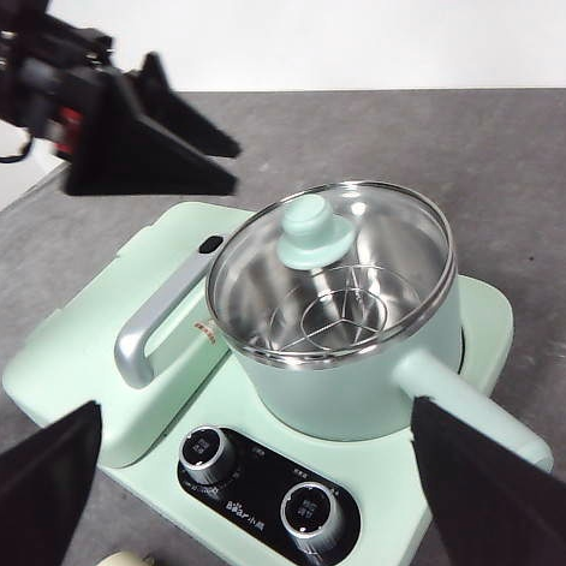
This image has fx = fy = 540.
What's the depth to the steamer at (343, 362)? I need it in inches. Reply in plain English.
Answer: 11.6 inches.
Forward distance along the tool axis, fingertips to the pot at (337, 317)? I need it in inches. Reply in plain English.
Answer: 9.0 inches forward.
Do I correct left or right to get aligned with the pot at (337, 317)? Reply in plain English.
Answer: The pot at (337, 317)? right.
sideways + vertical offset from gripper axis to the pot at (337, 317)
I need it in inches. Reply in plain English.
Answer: To line the gripper up with the pot at (337, 317) in its own frame, it should move 2.1 inches to the right and 3.2 inches down.
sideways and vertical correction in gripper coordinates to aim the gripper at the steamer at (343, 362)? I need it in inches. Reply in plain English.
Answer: You'd move 1.8 inches to the right and 2.9 inches down.
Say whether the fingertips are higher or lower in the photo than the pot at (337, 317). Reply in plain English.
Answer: The fingertips are lower in the photo.
